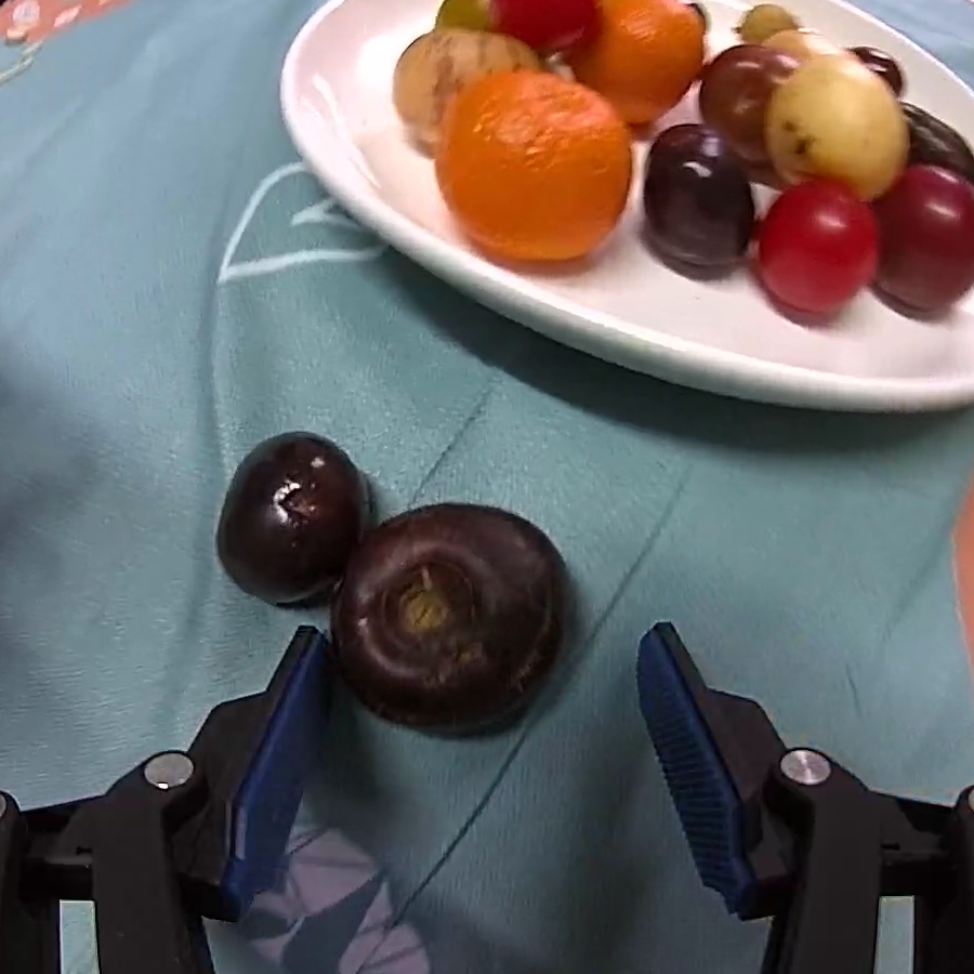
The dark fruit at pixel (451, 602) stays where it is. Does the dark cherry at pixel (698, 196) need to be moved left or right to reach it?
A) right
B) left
B)
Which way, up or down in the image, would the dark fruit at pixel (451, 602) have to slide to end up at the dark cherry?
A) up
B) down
A)
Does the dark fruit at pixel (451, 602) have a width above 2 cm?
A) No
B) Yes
B)
